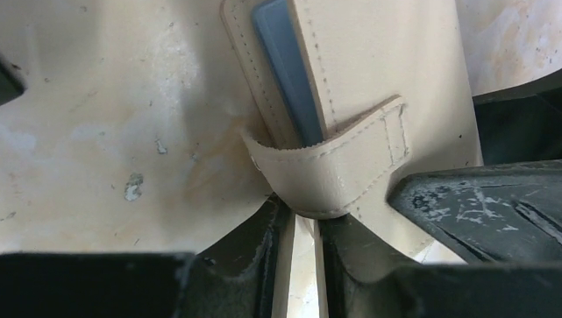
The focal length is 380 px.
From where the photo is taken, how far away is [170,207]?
5.10 inches

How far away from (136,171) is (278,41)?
2.34 inches

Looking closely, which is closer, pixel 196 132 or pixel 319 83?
pixel 319 83

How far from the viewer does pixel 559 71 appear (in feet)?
0.508

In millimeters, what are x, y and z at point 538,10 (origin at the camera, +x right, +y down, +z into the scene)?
(145, -83, 200)

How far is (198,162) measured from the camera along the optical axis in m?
0.129

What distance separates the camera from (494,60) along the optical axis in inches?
7.63

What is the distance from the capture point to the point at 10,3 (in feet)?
0.302

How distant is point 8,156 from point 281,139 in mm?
80

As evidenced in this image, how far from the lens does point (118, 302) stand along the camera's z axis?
3.2 centimetres

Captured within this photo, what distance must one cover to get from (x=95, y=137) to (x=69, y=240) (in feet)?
0.108

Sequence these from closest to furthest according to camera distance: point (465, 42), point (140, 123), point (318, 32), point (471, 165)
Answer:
1. point (318, 32)
2. point (140, 123)
3. point (471, 165)
4. point (465, 42)

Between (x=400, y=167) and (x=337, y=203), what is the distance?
0.089 feet

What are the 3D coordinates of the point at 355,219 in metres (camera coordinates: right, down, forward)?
(0.020, 0.016, 0.103)

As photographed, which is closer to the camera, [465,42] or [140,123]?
[140,123]

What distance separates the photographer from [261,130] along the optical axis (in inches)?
5.40

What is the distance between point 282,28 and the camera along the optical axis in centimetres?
11.3

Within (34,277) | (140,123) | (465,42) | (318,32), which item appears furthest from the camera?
(465,42)

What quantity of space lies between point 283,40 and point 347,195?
5.0 cm

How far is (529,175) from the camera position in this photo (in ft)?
0.334

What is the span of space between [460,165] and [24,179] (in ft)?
0.465

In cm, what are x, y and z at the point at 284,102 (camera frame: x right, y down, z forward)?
(0.1, -1.9, 12.8)
